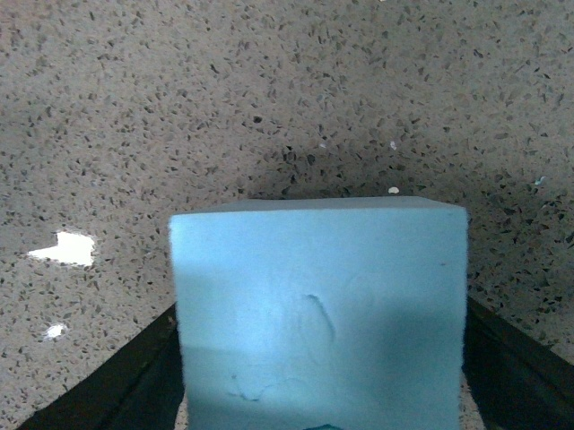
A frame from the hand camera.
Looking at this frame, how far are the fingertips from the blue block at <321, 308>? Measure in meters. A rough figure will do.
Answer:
Around 0.03 metres, I'd say.
